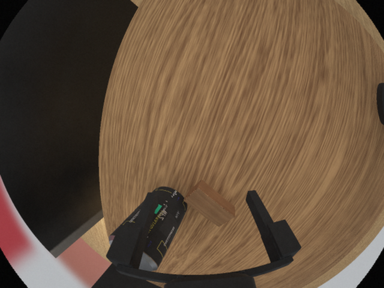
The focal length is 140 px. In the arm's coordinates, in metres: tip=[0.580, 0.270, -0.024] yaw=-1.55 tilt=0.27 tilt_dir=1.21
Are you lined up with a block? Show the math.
Block: at (210, 203)
Spot straight below the gripper: (208, 179)
Error right in the image ≈ 0.006 m
Error up in the image ≈ -0.024 m
Image right, in the arm's axes = (cos(yaw), sin(yaw)) = (cos(-1.55), sin(-1.55)) = (0.021, -1.000)
Image up, in the arm's axes = (-sin(yaw), cos(yaw)) = (1.000, 0.021)
Move = error right · image right + error up · image up = 0.006 · (0.021, -1.000) + (-0.024) · (1.000, 0.021) = (-0.024, -0.007) m
Goal = tip + move = (0.580, 0.270) + (-0.024, -0.007) = (0.556, 0.263) m
Length of the move = √((-0.024)² + (-0.007)²) = 0.025 m
Lined up (within 0.02 m)? 0.025 ≥ 0.02, so no
